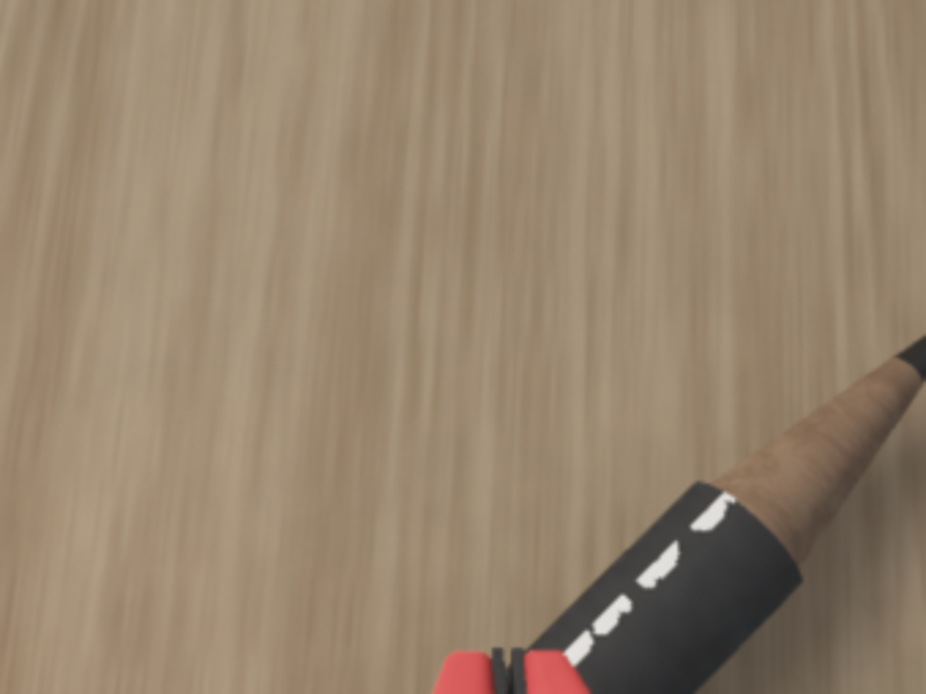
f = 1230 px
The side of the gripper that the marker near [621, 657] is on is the right.
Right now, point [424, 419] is 1.8 inches from the gripper tips.
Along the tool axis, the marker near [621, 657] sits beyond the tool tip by 0.4 inches.
